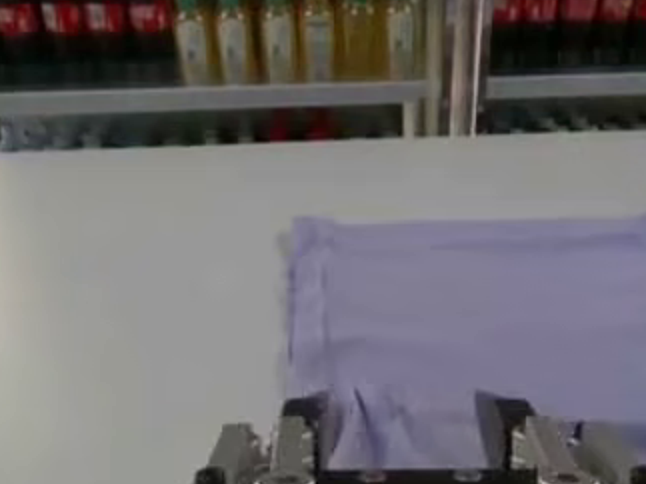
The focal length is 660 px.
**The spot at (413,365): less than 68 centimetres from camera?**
yes

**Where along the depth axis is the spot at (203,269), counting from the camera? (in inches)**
The spot at (203,269) sits about 18.4 inches away.

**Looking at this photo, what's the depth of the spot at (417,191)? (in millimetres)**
572 millimetres from the camera.

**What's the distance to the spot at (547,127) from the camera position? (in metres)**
It's about 1.348 metres away.

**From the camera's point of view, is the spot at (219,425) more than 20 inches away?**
no

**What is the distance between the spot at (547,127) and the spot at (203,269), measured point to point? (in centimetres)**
Close to 106.8 centimetres.

